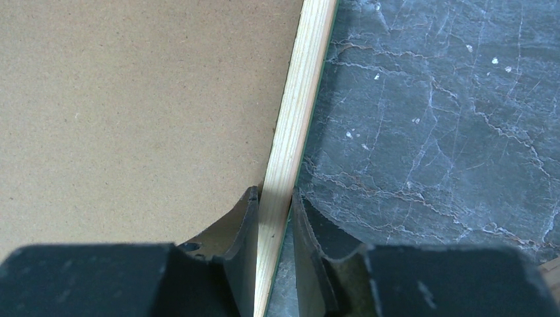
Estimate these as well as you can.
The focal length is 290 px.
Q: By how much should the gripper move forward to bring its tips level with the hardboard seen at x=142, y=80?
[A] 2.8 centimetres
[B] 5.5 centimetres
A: [B]
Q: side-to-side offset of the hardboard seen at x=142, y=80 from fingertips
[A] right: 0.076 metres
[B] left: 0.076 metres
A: [B]
